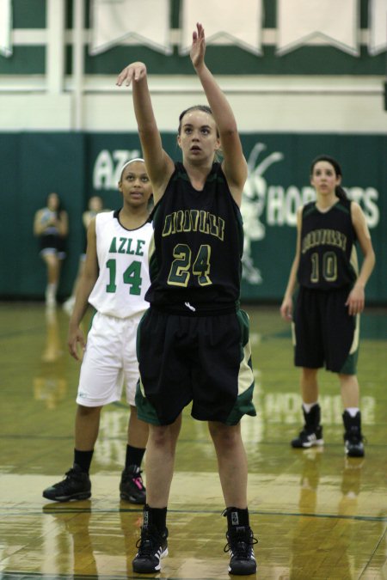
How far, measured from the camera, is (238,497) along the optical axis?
303 inches

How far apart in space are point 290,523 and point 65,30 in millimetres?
25805

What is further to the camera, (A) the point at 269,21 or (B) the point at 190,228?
(A) the point at 269,21

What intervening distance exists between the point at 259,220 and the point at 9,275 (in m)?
4.87

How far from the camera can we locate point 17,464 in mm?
11148

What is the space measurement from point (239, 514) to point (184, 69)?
1016 inches

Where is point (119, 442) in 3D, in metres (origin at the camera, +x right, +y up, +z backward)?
(-0.50, -1.04, -12.34)

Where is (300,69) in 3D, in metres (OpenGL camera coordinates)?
(1.93, 3.97, -32.58)

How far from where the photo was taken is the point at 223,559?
7944mm

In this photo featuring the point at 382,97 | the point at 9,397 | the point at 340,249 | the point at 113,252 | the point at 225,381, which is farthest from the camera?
the point at 382,97

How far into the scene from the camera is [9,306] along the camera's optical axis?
32443mm

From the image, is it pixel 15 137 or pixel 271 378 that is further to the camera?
pixel 15 137

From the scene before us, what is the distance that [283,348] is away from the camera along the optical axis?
21.9 m

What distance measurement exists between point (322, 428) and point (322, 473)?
245cm

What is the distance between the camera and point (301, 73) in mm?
32629

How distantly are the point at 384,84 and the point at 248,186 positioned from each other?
645 centimetres

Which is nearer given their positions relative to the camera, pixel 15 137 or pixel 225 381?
pixel 225 381

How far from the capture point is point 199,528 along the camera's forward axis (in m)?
8.79

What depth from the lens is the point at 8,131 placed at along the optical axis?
1325 inches

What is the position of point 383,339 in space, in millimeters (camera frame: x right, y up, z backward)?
(2469, -647, -23484)

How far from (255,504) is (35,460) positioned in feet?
7.28

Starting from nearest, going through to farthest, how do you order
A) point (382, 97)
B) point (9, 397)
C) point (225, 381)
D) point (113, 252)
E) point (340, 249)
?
point (225, 381), point (113, 252), point (340, 249), point (9, 397), point (382, 97)

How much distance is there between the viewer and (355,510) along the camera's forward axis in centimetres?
935
